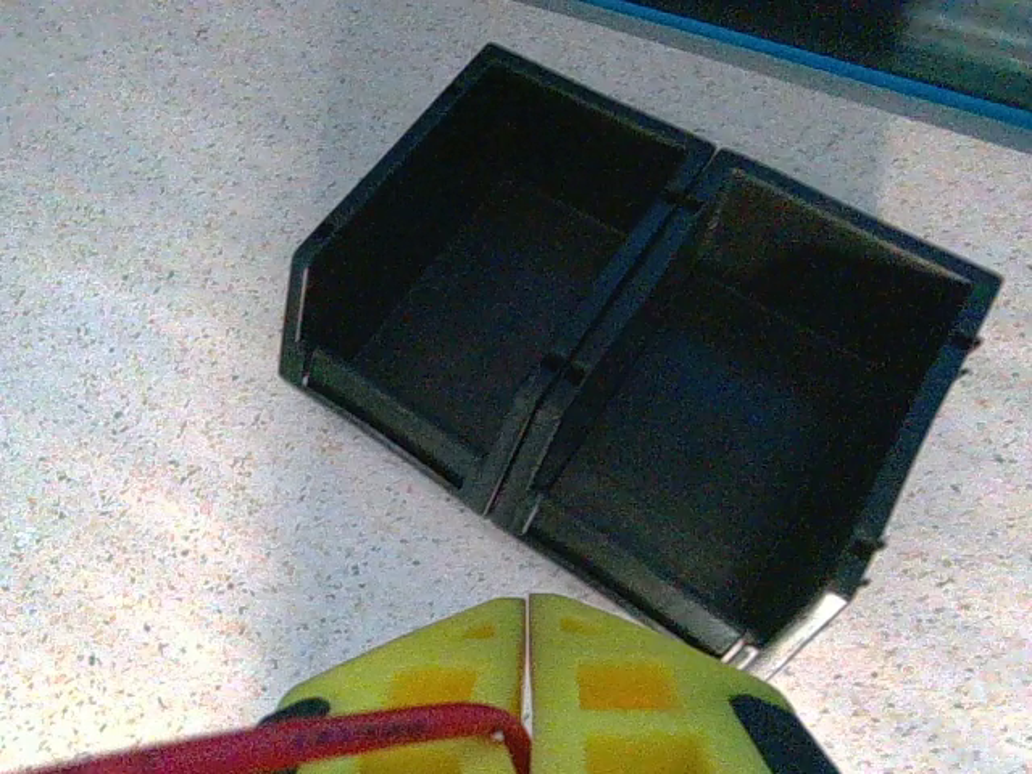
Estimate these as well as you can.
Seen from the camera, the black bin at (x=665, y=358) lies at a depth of 31.4 cm.
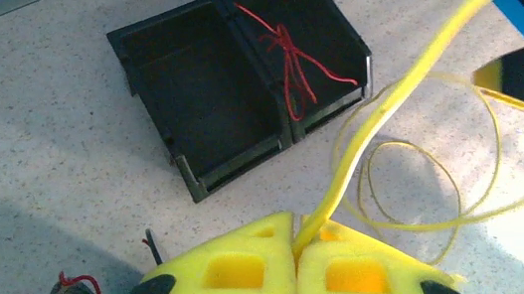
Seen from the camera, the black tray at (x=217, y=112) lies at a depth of 44.6 cm.
